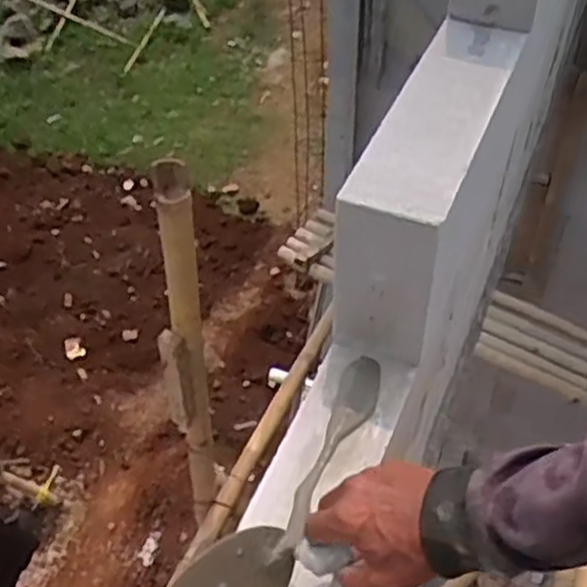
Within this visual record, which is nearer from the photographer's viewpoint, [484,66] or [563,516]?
[563,516]

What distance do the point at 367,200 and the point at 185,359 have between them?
1.36 metres

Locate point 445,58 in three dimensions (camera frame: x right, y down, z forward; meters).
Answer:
(0.164, -0.253, 0.828)

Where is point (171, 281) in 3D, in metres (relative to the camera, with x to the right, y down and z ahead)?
(-0.291, -0.027, 1.842)

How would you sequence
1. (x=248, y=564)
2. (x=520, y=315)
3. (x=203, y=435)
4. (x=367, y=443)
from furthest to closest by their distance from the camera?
(x=520, y=315) → (x=203, y=435) → (x=367, y=443) → (x=248, y=564)

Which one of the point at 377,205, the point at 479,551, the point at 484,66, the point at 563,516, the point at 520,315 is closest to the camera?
the point at 563,516

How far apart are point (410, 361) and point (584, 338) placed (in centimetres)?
218.7

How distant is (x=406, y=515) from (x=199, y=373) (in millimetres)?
1565

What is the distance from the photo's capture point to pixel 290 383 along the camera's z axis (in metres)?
2.95

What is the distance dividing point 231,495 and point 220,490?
0.135 feet

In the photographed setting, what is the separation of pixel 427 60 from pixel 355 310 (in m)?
0.27

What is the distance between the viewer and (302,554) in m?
0.59

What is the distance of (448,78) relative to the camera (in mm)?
799

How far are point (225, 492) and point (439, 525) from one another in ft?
6.81

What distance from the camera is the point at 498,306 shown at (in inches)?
110.79

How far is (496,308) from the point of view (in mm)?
2811

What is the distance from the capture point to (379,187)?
68.1cm

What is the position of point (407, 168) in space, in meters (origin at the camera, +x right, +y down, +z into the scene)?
(0.106, -0.116, 0.712)

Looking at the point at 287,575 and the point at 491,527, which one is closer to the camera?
the point at 491,527

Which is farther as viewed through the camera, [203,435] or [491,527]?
[203,435]

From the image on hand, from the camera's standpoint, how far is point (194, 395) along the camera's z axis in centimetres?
208.1

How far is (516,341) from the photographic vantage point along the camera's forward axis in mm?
2766

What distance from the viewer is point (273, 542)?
61.1cm
